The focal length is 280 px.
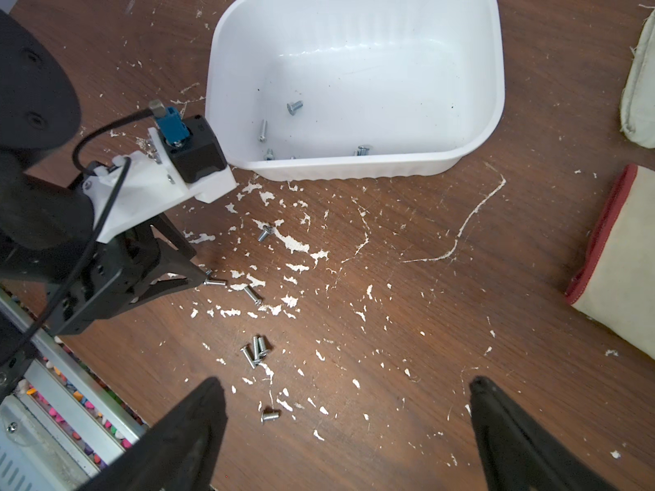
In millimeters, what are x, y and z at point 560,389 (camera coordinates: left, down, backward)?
(-195, 112, -220)

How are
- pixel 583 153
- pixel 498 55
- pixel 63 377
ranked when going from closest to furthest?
pixel 498 55
pixel 583 153
pixel 63 377

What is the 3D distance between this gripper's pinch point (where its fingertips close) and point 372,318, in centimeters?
16.7

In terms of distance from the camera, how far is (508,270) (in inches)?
9.39

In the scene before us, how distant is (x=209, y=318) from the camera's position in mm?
292

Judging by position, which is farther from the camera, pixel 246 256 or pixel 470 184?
pixel 246 256

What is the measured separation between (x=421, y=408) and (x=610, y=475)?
0.148m

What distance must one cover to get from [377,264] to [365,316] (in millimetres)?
47

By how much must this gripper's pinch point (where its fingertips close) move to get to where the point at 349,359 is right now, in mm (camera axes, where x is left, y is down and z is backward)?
(-15, 51, -162)

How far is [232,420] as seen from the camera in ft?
0.901

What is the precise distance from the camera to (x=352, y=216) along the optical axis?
0.274m

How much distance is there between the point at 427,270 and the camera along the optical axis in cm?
25.3

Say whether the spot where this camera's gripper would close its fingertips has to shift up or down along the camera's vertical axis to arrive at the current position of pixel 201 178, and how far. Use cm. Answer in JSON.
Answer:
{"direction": "up", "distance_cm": 9.1}

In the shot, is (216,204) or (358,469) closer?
(358,469)

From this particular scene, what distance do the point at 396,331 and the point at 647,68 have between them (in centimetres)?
32.0

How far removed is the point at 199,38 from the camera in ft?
1.112

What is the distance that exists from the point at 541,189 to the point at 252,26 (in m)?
0.310

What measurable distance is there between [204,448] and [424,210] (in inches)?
9.22

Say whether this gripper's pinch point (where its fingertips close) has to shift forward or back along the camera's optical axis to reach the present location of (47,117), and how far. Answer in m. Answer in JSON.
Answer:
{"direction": "forward", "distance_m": 0.020}

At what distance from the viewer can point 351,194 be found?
0.277 metres

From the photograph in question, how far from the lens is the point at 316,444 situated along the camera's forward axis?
256 millimetres

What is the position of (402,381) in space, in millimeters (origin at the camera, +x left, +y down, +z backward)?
(-68, 114, -247)

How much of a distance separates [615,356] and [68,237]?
0.386m

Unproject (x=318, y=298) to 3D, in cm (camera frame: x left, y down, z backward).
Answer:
(0.7, 4.8, -27.1)

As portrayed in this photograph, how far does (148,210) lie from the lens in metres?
0.180

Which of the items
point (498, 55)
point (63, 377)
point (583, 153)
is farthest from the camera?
point (63, 377)

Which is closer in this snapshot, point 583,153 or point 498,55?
point 498,55
